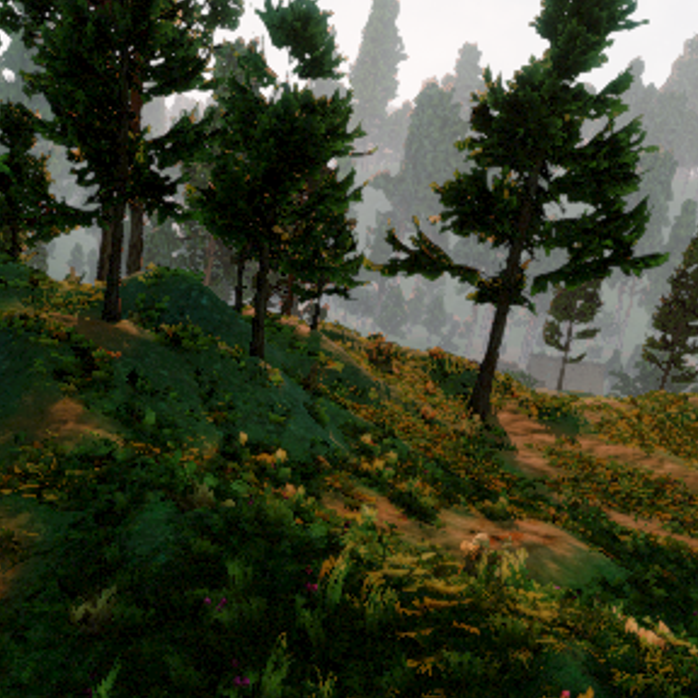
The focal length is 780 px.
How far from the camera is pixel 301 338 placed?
20730 millimetres

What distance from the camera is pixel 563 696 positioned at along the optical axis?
13.8ft

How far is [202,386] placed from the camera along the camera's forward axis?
12.3 metres

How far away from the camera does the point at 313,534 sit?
584 centimetres

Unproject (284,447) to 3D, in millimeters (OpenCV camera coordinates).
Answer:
(-1092, 1573, 12172)

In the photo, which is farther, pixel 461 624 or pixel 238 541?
pixel 238 541

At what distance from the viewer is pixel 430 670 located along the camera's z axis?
440 centimetres

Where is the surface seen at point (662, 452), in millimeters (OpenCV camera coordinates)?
(7883, 2822, 22529)

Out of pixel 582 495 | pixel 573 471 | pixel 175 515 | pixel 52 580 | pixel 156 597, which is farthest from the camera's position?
pixel 573 471

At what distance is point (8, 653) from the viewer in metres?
4.81

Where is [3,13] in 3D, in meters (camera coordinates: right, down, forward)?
(-13.81, -13.34, 29.39)

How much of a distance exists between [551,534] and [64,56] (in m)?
10.3

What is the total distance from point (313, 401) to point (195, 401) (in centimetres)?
409

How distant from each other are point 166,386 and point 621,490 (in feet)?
39.1

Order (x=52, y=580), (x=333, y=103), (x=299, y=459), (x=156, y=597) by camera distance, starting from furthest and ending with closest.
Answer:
1. (x=333, y=103)
2. (x=299, y=459)
3. (x=52, y=580)
4. (x=156, y=597)

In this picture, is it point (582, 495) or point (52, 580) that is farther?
point (582, 495)

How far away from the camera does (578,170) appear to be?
74.5 feet

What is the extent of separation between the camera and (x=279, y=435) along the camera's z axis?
1247cm

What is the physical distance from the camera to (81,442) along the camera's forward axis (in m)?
8.66

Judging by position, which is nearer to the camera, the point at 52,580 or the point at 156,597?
the point at 156,597

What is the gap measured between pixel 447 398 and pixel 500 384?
3089 millimetres

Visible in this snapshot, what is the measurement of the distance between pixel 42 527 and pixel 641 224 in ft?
57.7

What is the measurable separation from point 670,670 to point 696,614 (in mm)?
7164
